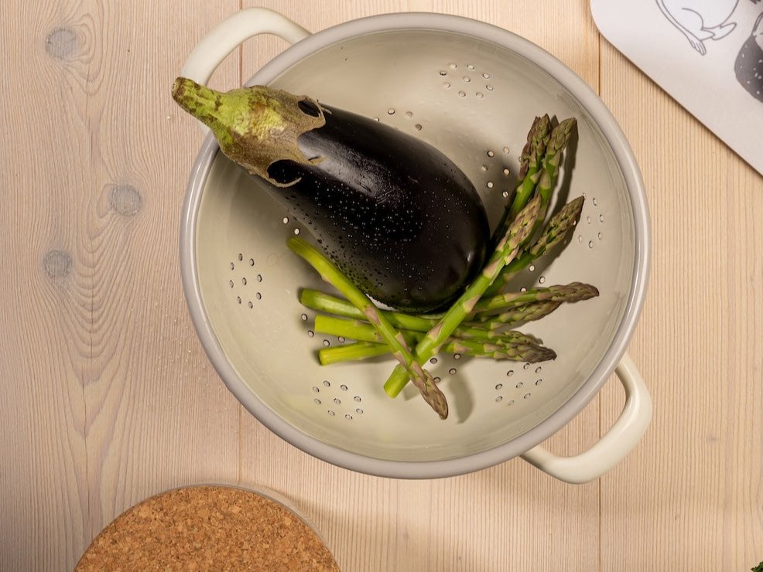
**Question:** Is it the eggplant at 355,191 or the asparagus spear at 447,346 that's larger?
**Answer:** The eggplant.

**Question:** Give an estimate of the distance between the cut asparagus stalk at 469,295 and the asparagus spear at 447,346. In inches, please.
**Answer:** ~1.4 inches.

**Question:** The length of the cut asparagus stalk at 469,295 is what? In inches, please.
**Answer:** ~5.0 inches.

